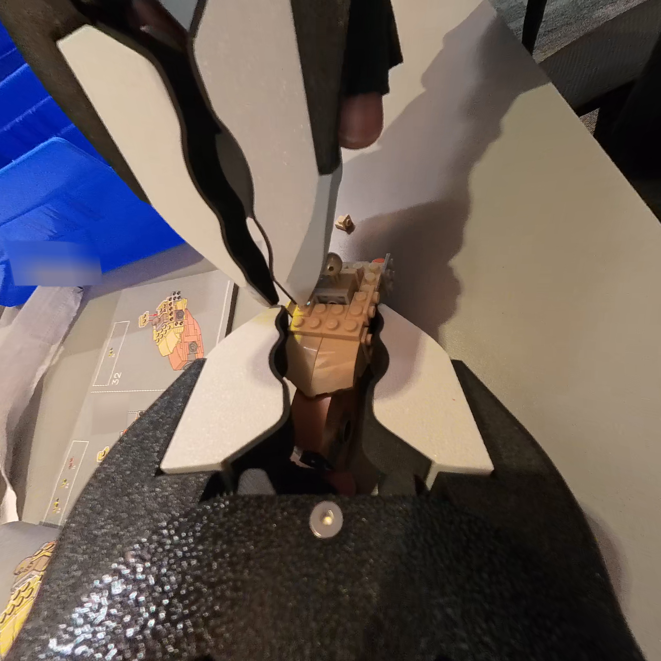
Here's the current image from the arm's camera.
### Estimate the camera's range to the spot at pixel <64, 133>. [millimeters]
327mm

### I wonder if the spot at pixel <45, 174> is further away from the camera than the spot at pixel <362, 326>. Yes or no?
Yes

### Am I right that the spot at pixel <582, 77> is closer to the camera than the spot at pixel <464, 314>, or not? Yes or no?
No

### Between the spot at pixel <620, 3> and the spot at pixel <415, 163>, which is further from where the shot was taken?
The spot at pixel <620, 3>

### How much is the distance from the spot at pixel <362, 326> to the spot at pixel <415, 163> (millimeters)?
152mm

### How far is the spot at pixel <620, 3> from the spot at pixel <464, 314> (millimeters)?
2048mm

